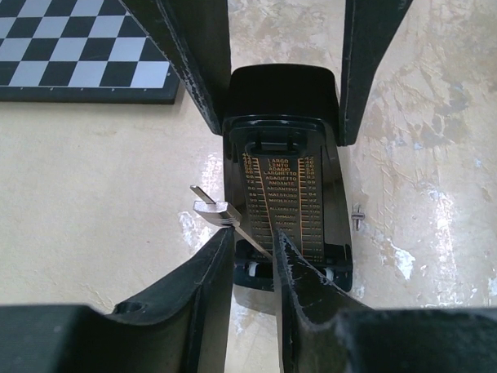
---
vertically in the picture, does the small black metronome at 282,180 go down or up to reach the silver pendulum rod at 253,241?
down
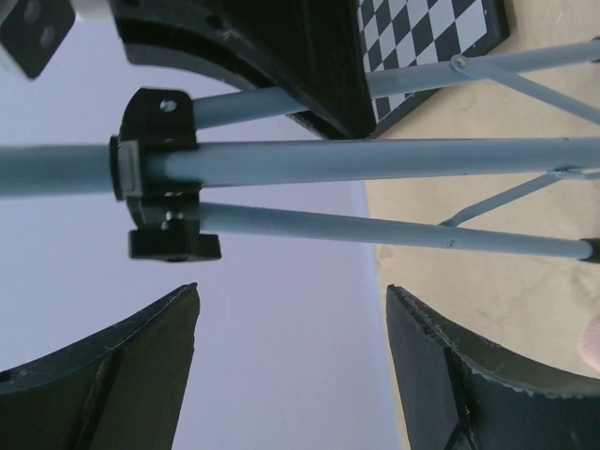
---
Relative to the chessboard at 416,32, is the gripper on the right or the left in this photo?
left
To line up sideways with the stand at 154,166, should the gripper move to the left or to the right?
left
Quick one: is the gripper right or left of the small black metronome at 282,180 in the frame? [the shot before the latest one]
left
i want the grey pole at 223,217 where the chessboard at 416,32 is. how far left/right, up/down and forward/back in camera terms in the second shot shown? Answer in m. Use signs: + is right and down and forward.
(0.158, -0.225, 0.297)
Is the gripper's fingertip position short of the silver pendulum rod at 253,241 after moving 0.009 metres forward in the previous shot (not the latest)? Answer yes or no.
yes
